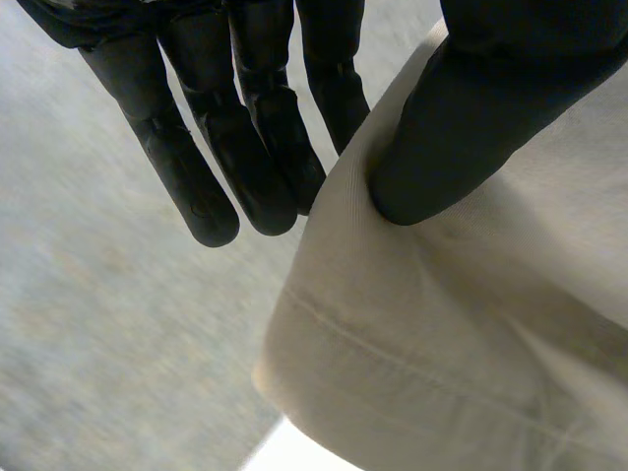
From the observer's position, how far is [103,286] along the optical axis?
622 millimetres

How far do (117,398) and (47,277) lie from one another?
0.222 metres

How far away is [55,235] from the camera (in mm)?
605

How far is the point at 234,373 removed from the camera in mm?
678

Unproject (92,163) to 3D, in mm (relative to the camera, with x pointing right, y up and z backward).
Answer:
(-362, 118, -628)

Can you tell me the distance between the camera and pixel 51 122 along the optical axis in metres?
0.613

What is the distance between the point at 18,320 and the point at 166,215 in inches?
10.60

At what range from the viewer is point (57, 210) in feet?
1.996

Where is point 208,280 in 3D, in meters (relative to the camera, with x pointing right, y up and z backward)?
(-0.185, -0.078, -0.674)

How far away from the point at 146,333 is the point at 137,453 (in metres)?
0.194

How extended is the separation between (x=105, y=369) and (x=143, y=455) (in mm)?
156

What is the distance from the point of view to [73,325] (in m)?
0.605

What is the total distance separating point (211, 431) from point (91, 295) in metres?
0.305

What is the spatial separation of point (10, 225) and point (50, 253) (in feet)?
0.229

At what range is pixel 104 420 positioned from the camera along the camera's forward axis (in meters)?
0.611

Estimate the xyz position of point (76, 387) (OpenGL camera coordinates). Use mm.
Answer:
(-374, -240, -602)

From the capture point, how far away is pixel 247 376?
68.4 cm

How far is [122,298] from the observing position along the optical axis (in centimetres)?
62.9
